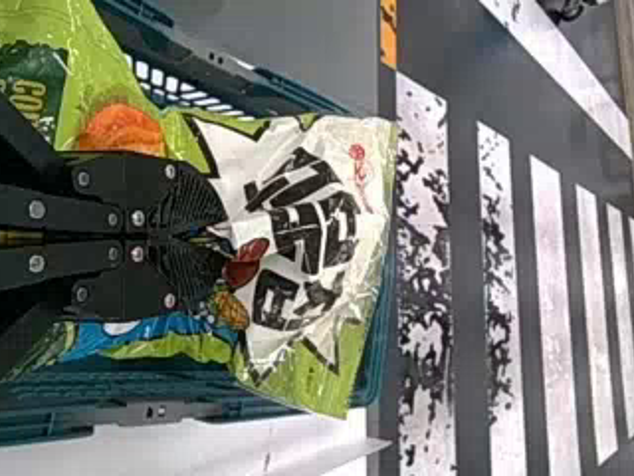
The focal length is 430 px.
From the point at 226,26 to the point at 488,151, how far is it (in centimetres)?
167.4

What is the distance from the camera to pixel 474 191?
225.2cm

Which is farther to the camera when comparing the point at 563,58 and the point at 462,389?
the point at 563,58

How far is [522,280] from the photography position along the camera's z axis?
2.531 metres

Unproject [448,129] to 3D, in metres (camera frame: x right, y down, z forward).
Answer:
(0.676, -0.554, 2.145)

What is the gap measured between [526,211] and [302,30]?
74.90 inches

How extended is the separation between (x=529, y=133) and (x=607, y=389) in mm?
2322

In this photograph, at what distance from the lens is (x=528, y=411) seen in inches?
94.84

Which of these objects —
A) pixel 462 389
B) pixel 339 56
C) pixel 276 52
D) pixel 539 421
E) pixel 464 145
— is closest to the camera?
pixel 276 52

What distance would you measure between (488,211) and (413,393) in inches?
45.21

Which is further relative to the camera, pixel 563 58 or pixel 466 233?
pixel 563 58

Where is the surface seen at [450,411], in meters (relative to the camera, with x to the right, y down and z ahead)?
(0.607, 0.788, 1.896)

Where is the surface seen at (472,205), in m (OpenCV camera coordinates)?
(0.831, -0.174, 2.226)

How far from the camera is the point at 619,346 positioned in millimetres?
3806

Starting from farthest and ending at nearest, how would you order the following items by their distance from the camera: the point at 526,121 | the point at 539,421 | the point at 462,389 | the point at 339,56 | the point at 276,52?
1. the point at 526,121
2. the point at 539,421
3. the point at 462,389
4. the point at 339,56
5. the point at 276,52

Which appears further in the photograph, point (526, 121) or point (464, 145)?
point (526, 121)

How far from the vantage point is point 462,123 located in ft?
7.402

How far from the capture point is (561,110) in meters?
3.393

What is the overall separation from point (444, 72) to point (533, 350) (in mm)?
1737

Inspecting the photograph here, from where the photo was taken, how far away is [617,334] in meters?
3.781

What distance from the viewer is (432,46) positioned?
214.0 centimetres

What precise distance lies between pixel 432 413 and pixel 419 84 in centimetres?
150.8

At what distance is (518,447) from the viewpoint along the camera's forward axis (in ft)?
7.473
